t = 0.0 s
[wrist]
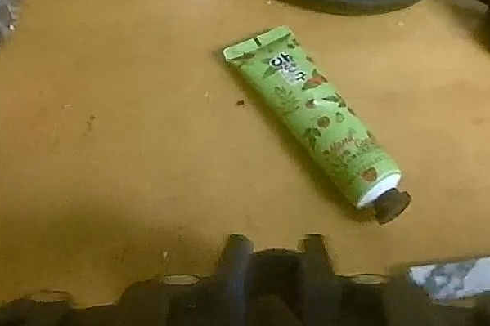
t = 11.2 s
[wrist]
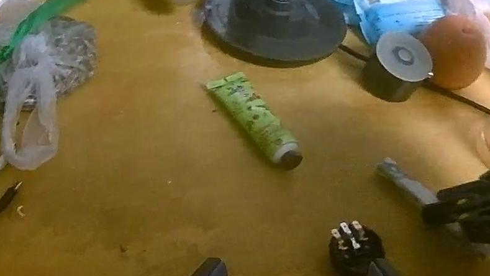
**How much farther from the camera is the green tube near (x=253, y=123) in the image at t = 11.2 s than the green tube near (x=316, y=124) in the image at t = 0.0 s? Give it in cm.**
10.1

